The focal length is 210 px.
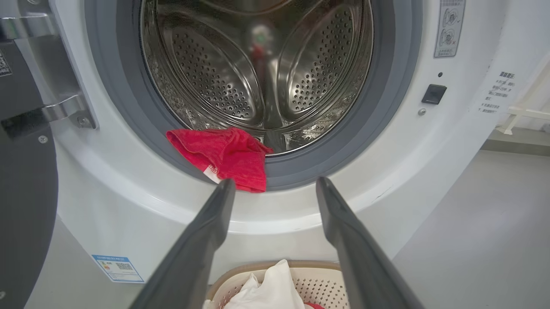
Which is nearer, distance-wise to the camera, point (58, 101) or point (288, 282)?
point (58, 101)

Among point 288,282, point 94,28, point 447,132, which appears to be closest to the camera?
point 94,28

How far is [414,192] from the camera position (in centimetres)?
29.7

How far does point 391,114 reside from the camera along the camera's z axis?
0.24m

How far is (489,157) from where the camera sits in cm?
105.3

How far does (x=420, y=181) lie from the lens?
0.935 ft

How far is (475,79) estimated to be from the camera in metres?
0.21

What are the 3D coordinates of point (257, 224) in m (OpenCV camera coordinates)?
(-0.028, 0.120, 0.341)

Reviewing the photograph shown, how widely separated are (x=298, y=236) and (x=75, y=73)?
1.178ft

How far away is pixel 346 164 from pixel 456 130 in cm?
13.4

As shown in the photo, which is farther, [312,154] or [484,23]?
[312,154]

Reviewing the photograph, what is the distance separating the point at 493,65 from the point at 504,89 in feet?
0.12

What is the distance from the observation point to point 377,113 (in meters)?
0.24

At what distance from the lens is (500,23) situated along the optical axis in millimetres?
176

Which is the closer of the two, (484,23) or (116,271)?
(484,23)

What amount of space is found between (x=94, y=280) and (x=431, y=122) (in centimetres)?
70.3

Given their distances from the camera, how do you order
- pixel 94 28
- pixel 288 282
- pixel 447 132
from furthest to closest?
pixel 288 282, pixel 447 132, pixel 94 28

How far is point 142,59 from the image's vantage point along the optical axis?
0.24m

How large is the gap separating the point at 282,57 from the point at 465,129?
1.255 feet

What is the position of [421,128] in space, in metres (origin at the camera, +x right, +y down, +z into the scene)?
(0.182, -0.029, 0.254)

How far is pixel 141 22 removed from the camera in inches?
8.74

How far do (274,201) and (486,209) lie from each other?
35.85 inches

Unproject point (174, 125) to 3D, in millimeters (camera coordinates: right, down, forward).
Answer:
(-138, -35, 286)
